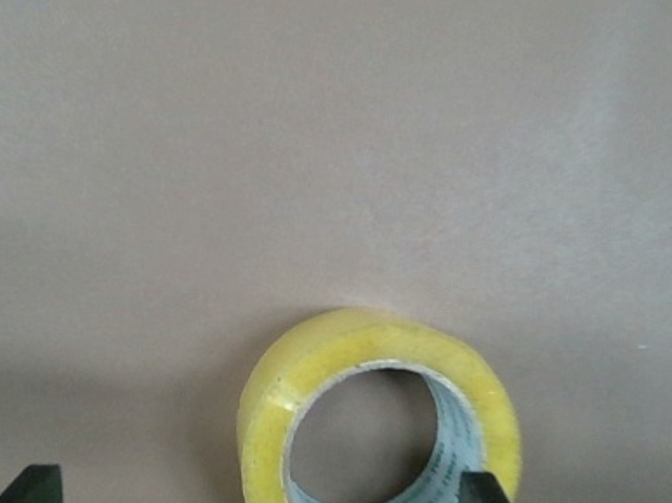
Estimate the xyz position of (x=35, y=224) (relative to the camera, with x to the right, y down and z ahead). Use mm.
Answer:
(-126, -11, 275)

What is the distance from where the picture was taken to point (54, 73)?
10.77 inches

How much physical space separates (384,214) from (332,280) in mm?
38

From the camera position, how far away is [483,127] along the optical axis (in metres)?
0.310

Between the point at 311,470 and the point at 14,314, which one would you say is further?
the point at 311,470

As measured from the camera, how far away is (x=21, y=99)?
10.70 inches

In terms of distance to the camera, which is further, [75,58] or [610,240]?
[610,240]

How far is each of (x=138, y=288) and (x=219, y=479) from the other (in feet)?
0.300

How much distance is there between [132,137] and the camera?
0.281 meters

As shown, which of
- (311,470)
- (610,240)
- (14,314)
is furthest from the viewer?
(610,240)

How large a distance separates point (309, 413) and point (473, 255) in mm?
103

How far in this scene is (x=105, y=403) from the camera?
0.283 metres

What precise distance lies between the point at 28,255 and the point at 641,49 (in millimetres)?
293

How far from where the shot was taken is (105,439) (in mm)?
283

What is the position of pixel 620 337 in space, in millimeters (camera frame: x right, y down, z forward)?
(136, 41, 327)

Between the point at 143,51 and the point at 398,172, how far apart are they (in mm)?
122

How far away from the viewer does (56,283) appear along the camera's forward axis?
10.91 inches

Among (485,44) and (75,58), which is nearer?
(75,58)

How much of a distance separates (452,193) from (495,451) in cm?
11.4

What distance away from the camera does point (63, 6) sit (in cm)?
27.3

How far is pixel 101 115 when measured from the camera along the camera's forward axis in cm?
27.8

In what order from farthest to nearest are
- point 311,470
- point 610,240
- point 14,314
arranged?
point 610,240, point 311,470, point 14,314

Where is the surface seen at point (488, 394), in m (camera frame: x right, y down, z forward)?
(0.058, 0.055, 0.261)
